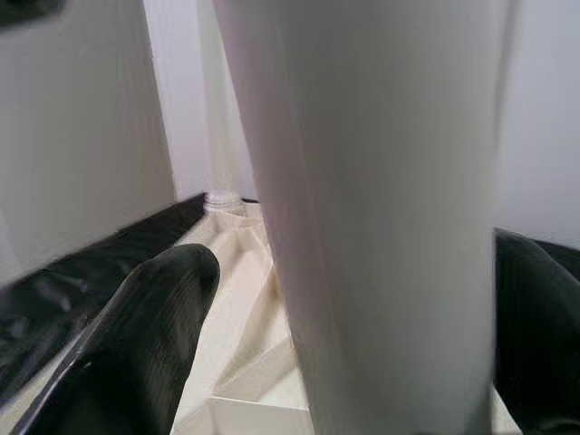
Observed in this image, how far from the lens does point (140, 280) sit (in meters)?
0.073

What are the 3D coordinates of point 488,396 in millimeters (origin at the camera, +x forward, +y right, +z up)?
(67, 36, -34)

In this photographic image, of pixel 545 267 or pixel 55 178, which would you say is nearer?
pixel 545 267

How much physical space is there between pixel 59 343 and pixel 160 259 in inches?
14.89

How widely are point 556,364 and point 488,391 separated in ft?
0.044

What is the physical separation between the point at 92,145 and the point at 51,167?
97 mm

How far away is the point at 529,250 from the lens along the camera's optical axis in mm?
71

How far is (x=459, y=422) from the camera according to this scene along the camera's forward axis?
0.066 metres

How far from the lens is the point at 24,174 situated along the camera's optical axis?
0.780 m

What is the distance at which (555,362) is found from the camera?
0.193ft

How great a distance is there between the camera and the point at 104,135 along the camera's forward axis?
832 millimetres

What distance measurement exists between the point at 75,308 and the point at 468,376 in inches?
18.89

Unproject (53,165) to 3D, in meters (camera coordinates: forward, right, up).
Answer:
(0.802, -0.517, 0.102)

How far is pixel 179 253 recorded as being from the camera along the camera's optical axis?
87 mm

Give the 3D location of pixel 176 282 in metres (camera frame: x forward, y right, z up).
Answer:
(0.074, -0.023, -0.014)

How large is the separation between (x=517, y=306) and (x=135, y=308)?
0.069m

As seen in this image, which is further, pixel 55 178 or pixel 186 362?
pixel 55 178

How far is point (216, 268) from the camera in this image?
9.5 cm

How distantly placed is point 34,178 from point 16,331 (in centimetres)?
51.2

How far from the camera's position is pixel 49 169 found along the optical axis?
0.800m
